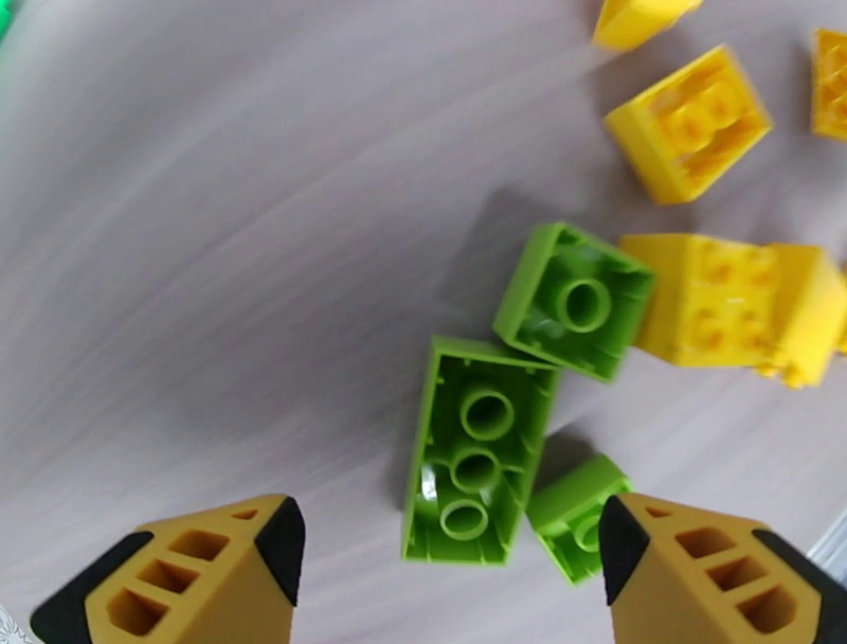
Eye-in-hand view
What's the depth to the long green brick @ column 475, row 449, in cm? No need to be exact. Just the number. Answer: 11
